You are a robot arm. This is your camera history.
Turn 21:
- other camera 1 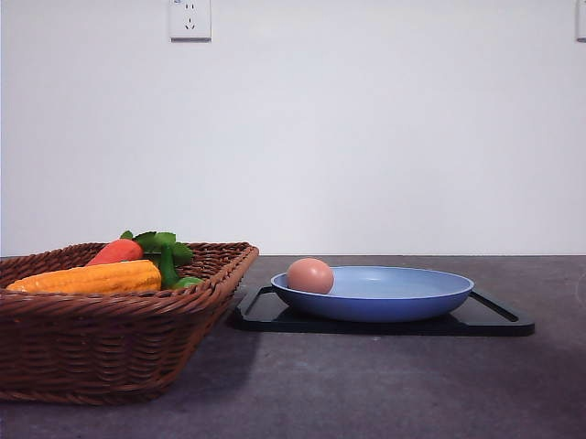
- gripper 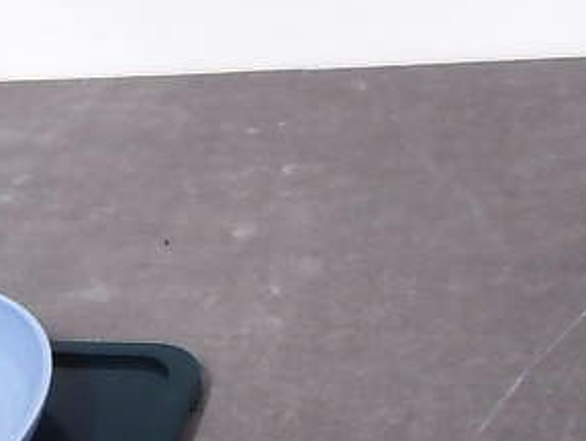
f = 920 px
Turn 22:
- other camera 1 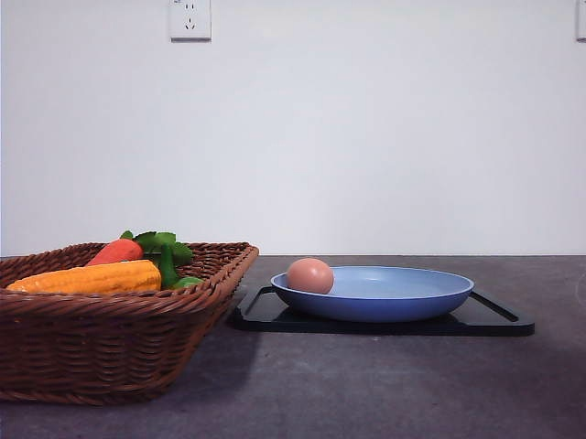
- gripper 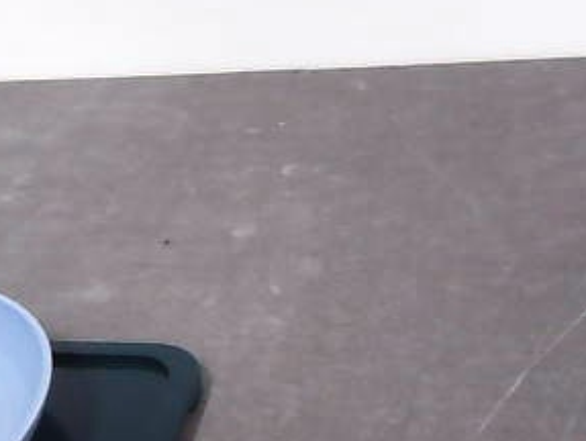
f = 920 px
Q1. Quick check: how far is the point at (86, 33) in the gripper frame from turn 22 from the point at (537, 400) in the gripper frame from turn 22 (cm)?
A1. About 49.4 centimeters

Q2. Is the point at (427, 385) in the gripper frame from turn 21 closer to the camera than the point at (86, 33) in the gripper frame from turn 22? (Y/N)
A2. Y

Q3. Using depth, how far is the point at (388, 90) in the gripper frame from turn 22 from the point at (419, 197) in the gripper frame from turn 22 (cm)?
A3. About 17.4 centimeters

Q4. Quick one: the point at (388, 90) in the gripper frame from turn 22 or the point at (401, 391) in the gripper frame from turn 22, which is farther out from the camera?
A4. The point at (388, 90) in the gripper frame from turn 22

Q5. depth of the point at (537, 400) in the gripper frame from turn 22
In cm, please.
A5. About 34.6 centimeters

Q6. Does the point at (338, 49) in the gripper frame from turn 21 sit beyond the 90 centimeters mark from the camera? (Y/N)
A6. N

